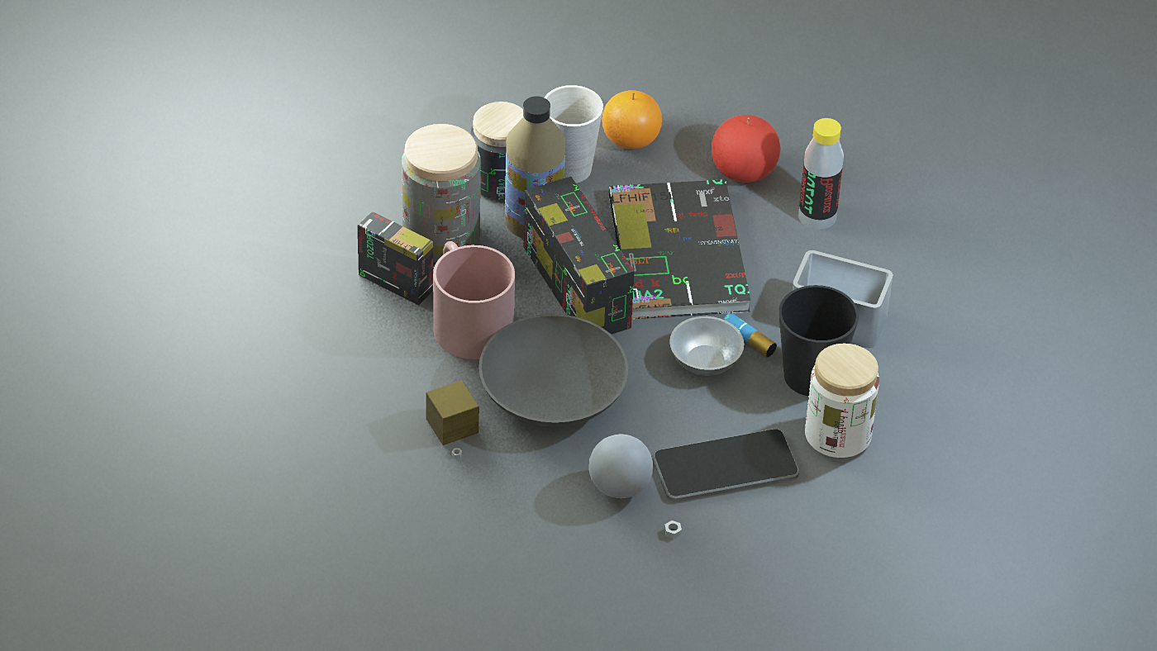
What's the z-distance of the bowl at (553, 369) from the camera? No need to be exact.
about 12 feet
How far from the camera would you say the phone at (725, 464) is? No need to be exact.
about 11 feet
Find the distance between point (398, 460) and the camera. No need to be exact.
about 11 feet
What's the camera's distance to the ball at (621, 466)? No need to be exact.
about 11 feet
